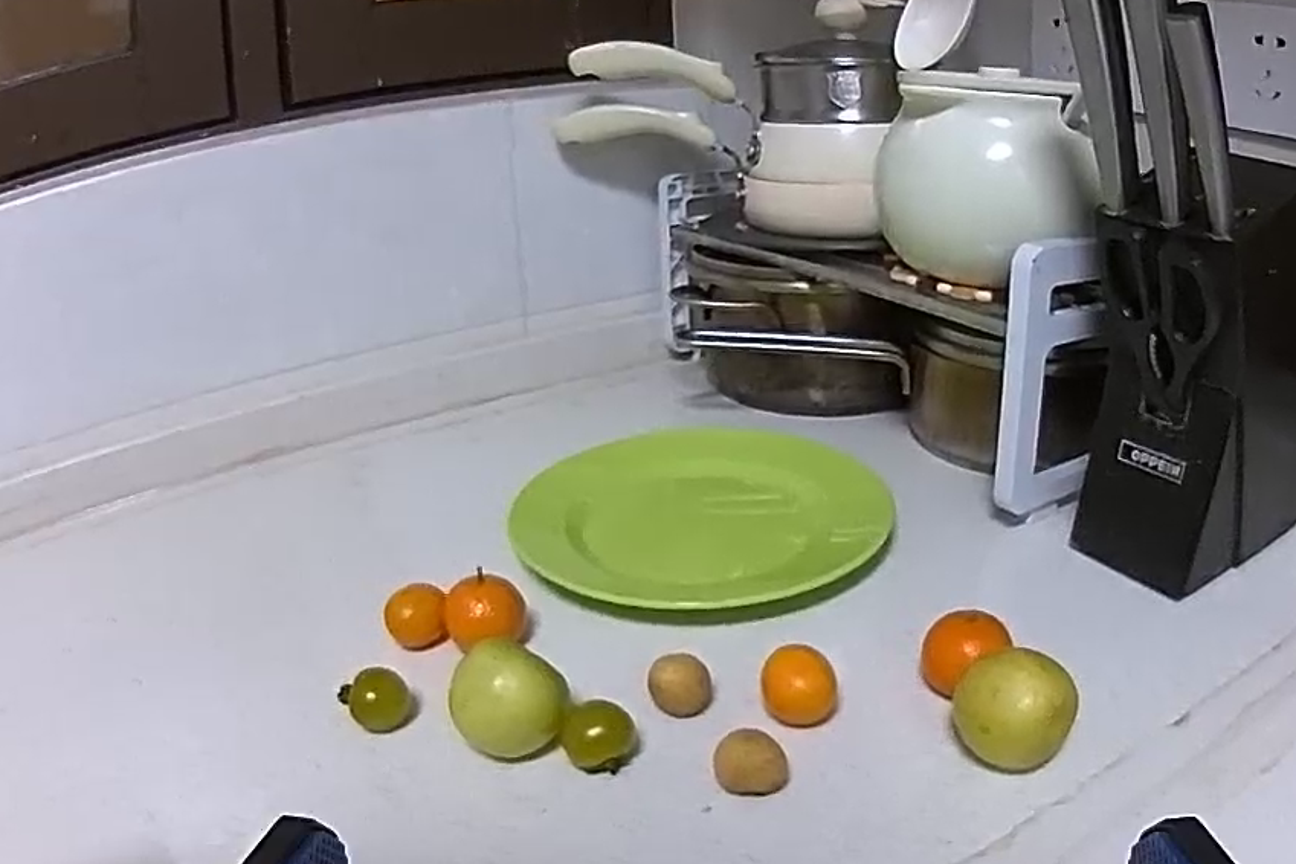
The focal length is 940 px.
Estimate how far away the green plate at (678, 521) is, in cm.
53.4
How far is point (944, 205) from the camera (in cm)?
50.6
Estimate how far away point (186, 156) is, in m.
0.56
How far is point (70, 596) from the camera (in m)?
0.49
